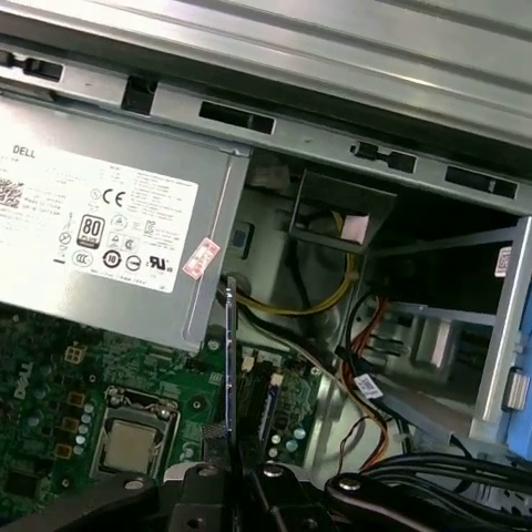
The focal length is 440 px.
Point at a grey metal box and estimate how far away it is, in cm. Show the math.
Position in the image: (27, 224)
Edges: (31, 308), (83, 108)
Apparent size = sqrt((83 - 31)^2 + (308 - 108)^2) = 207 px
True size ≈ 7.8 cm
Distance from the camera = focal length * true size / apparent size = 440 * 7.8 / 207 = 16.6 cm
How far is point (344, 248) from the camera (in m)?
0.17
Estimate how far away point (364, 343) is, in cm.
27.0
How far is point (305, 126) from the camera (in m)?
0.16
